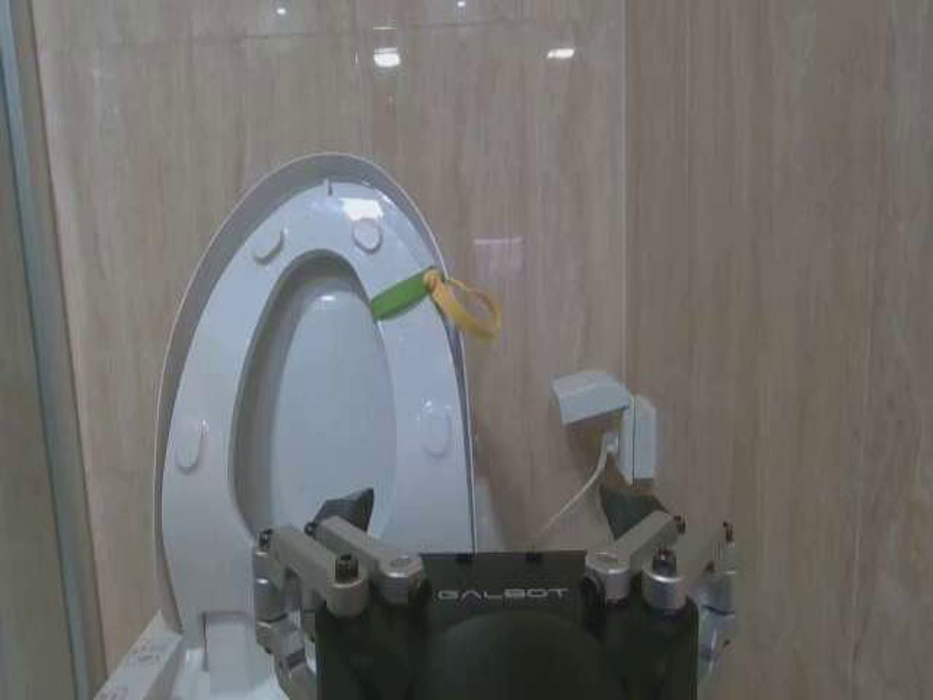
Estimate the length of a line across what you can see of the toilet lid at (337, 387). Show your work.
Actual size ≈ 36.3 cm
Edges: (159, 397), (464, 381)
Size in the image = sqrt((464 - 159)^2 + (397 - 381)^2) = 305 px
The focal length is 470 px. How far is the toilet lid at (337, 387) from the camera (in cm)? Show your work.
Depth = focal length * actual size / size in the image = 470 * 36.3 / 305 = 55.9 cm
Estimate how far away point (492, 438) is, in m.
0.889
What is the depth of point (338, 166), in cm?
60.6
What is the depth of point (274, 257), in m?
0.591
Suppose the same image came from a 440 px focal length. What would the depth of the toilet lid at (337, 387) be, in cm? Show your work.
Depth = focal length * actual size / size in the image = 440 * 36.3 / 305 = 52.4 cm
